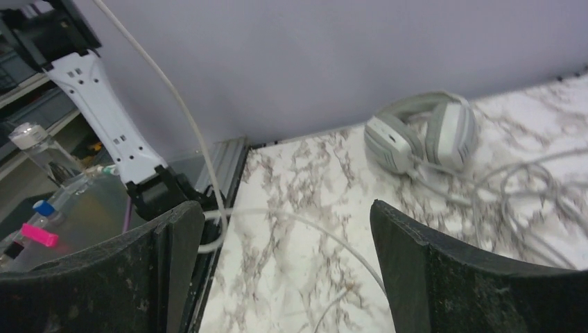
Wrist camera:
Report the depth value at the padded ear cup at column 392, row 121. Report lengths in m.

0.467 m

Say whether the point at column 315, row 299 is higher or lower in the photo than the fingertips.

lower

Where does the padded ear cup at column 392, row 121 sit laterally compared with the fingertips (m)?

0.157 m to the right

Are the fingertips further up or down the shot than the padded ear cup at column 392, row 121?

down

